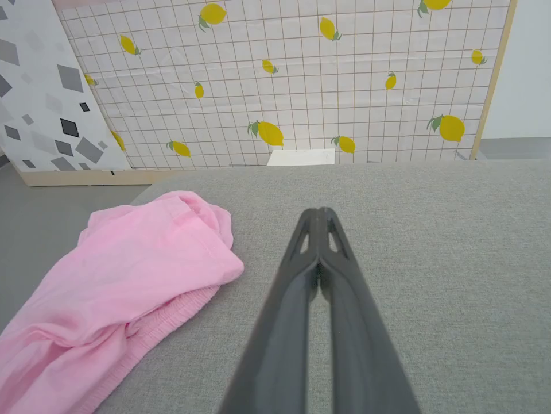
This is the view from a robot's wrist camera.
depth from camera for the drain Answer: not in view
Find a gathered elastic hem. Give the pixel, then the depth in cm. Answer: (x=171, y=322), 24.2 centimetres
